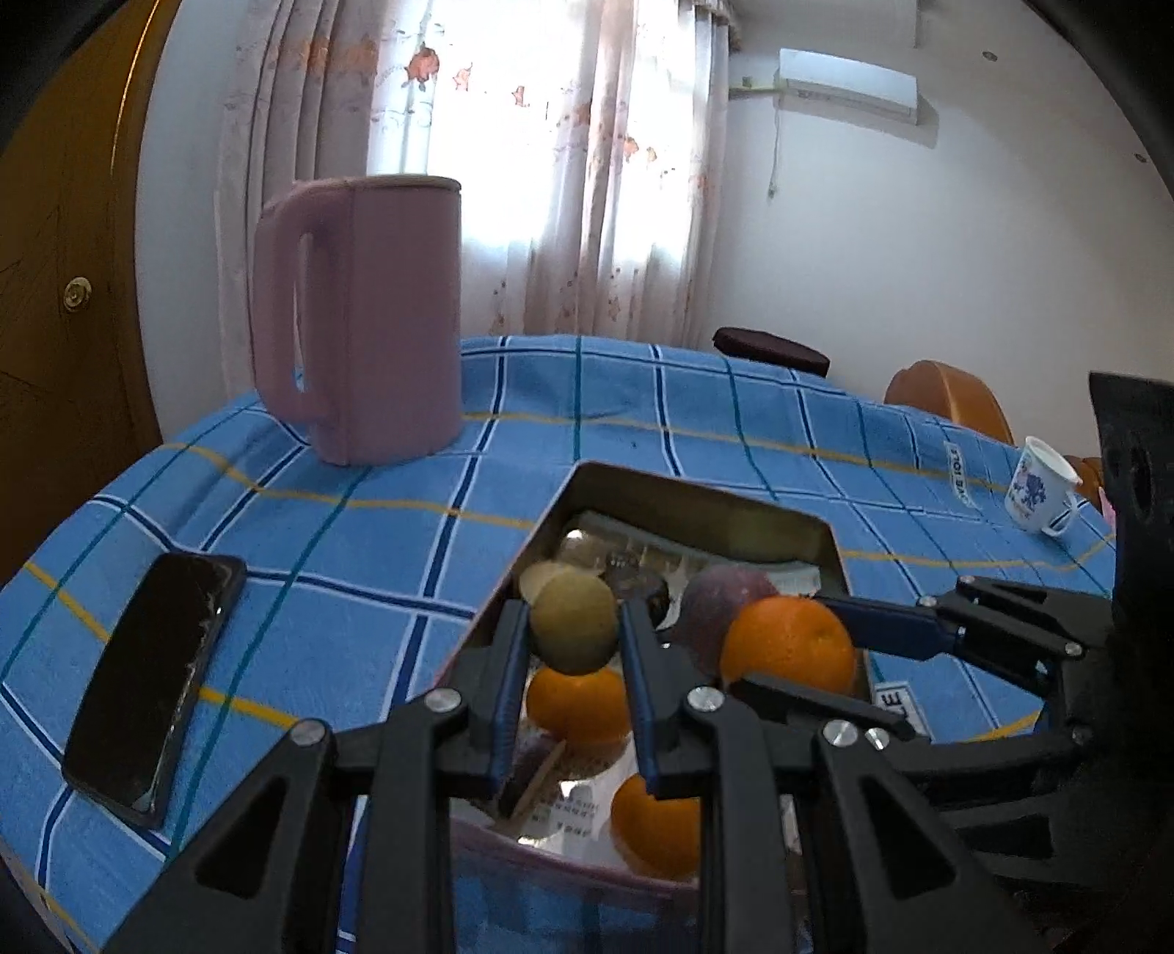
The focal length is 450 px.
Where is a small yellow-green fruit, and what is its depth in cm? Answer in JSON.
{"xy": [574, 630], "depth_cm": 10.7}
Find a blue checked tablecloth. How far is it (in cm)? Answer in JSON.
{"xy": [329, 544], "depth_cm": 23.1}
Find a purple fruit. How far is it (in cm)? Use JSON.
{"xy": [723, 599], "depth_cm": 16.8}
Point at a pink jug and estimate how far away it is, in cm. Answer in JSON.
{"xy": [366, 316], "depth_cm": 26.3}
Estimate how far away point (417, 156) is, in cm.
72.9
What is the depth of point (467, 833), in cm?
8.7
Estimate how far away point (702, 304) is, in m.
2.260
